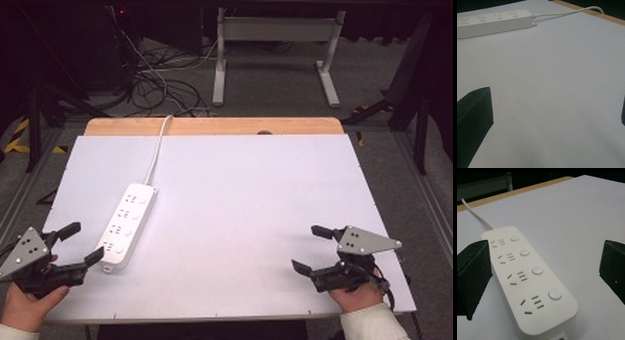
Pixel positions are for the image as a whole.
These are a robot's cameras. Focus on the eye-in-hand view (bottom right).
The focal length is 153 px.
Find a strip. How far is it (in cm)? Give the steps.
Location: (530, 277)
Opposite edges: (503, 292), (552, 272)
Apparent span = √((552 - 503)² + (292 - 272)²) = 53 px
Real span ≈ 6.8 cm
Distance from the camera = focal length × real span / apparent span = 153 × 6.8 / 53 = 19.6 cm
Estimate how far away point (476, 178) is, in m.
1.73
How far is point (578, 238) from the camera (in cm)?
31.3
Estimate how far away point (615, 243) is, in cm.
9.7
